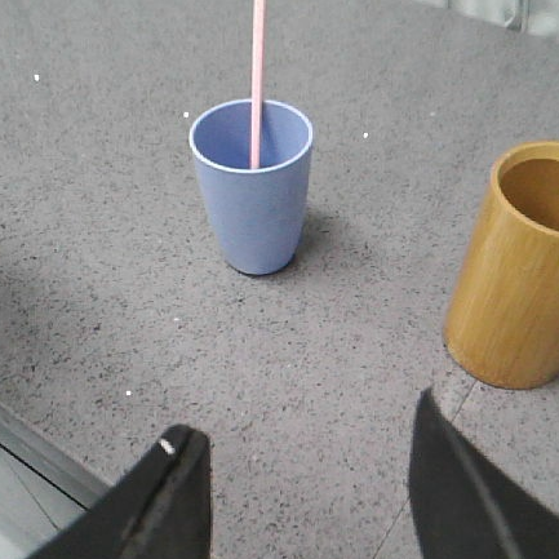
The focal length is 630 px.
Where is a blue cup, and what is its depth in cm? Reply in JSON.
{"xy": [256, 207], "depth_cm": 39.9}
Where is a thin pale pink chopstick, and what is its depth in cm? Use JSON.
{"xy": [256, 142], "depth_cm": 42.8}
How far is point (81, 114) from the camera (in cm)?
59.9
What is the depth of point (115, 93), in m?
0.623
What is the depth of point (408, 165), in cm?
55.3
